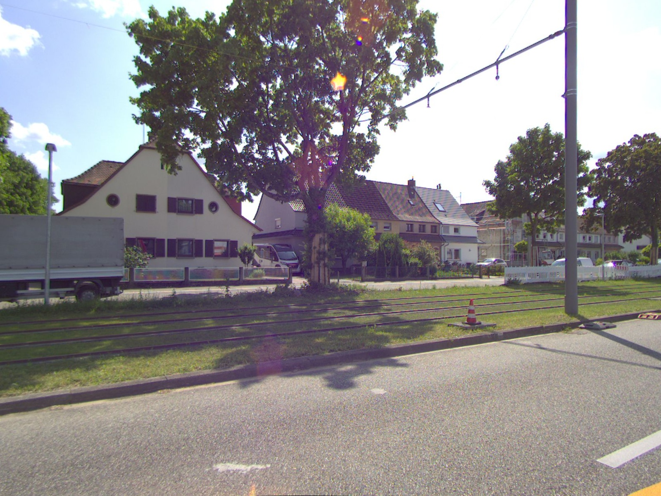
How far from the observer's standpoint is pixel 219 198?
2927 centimetres

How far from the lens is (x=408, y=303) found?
13.4 meters

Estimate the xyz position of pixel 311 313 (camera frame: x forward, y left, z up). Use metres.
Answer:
(10.94, 0.53, -1.70)

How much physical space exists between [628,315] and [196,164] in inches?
1005

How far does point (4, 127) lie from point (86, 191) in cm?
1295

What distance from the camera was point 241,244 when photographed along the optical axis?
28837 millimetres

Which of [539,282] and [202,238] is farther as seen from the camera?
[202,238]

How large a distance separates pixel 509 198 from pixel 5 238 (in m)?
25.3

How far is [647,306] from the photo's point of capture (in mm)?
12429

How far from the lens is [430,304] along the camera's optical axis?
12796mm

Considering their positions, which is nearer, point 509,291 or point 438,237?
point 509,291

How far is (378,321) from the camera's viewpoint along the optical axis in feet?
31.7

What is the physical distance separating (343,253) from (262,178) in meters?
19.1

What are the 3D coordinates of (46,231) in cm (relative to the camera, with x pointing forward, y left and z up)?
(1118, 814, 45)

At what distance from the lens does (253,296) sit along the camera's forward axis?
14.1 metres

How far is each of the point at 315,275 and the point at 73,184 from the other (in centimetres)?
1839

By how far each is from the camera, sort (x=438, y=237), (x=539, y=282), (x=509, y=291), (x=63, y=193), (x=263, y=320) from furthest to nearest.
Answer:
(x=438, y=237), (x=63, y=193), (x=539, y=282), (x=509, y=291), (x=263, y=320)

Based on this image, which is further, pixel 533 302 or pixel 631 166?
pixel 631 166

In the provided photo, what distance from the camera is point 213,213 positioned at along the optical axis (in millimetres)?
29005

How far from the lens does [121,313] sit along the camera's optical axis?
414 inches

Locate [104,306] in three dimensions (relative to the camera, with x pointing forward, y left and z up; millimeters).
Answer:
(11336, 6518, -1615)

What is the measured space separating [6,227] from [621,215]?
40.9 m

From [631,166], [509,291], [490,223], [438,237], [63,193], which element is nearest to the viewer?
[509,291]
